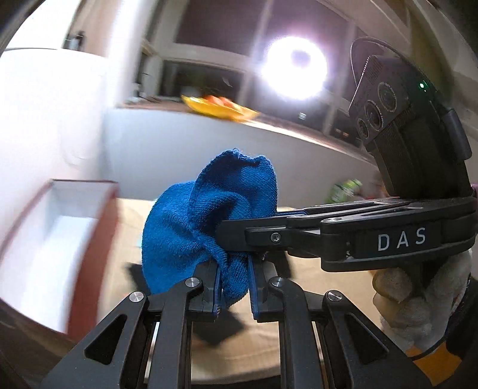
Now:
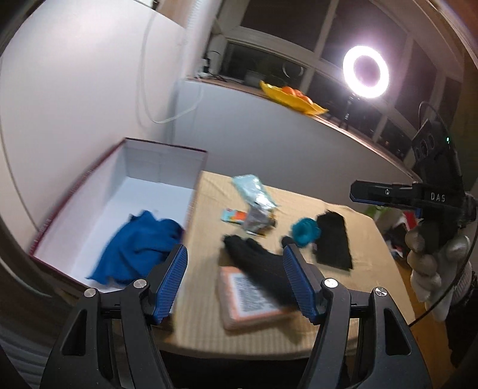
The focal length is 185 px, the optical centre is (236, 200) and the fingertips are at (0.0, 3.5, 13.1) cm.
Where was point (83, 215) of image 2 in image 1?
[25, 255]
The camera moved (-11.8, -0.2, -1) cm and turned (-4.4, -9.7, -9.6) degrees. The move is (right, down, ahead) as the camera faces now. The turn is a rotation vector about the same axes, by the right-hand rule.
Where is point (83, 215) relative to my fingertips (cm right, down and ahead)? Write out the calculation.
Same point in image 1: (25, 255)
Lens distortion: too large to triangulate
Depth ~ 22.4 cm
Right of the camera ~ -24.8 cm
Down from the camera ~ 2.5 cm
Offset = (right, down, depth) - fingertips = (-24.8, 2.5, 22.4) - (0.0, 3.5, 13.1) = (-24.8, -1.0, 9.3) cm
Is that point where the fingertips would close? no
